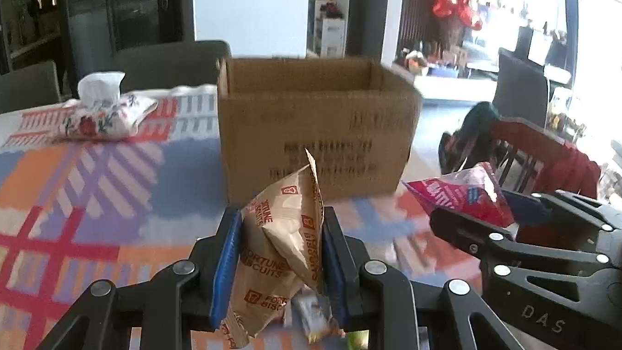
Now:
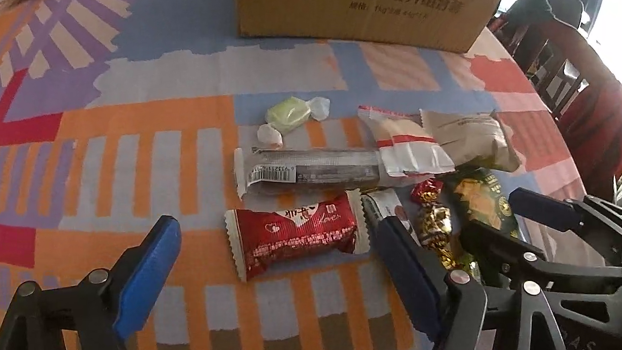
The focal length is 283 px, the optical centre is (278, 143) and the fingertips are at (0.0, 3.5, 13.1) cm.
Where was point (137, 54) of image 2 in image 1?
[166, 214]
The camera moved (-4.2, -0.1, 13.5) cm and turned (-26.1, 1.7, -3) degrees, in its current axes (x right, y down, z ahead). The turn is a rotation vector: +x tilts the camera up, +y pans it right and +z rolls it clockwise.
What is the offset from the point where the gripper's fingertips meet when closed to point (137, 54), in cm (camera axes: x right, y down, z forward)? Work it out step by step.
Match in image 1: (166, 214)
Lens distortion: too large to triangulate
Estimated depth ≈ 19.6 cm
Right of the camera ≈ -11.1 cm
Down from the camera ≈ -7.0 cm
From the fingertips = (right, down, depth) − fingertips = (-11.1, -7.0, 19.6) − (0.0, 3.5, 13.1) = (-11.1, -10.5, 6.5) cm
Would closing now pinch that exact spot? no
